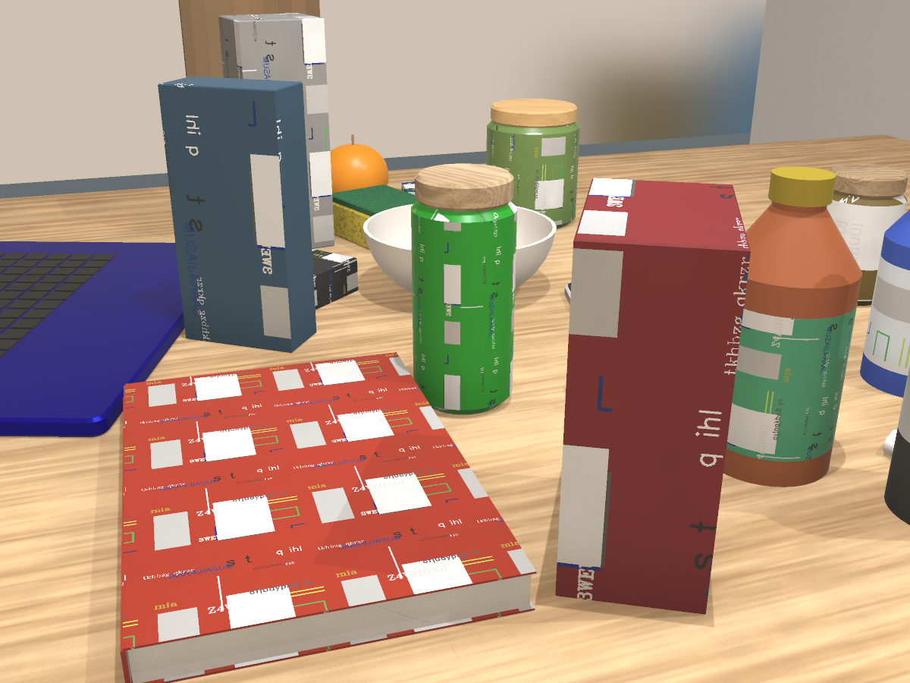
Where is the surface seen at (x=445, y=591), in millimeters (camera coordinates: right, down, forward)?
(-4, 101, 396)

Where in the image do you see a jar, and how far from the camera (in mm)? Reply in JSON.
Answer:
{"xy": [463, 286], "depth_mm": 541}

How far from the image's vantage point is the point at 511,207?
0.55 meters

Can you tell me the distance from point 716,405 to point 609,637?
105mm

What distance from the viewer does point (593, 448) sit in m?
0.39

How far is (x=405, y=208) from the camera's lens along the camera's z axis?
2.668 feet

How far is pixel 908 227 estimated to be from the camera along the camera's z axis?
0.58m

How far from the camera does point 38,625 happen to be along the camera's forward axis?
401 mm

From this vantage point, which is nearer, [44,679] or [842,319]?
[44,679]

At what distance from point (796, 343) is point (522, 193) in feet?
1.57

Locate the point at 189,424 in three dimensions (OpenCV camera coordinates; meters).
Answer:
(-0.142, 0.045, 0.524)

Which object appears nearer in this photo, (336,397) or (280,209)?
(336,397)

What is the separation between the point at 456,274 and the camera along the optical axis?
1.769ft

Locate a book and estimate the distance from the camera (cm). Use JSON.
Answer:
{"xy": [299, 519], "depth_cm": 43.9}

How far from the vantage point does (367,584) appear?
39.5 centimetres

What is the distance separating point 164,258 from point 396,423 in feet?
1.24

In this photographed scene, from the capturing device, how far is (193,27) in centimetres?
283.4

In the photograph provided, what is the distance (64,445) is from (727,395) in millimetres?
366

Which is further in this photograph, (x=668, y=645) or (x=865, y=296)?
(x=865, y=296)
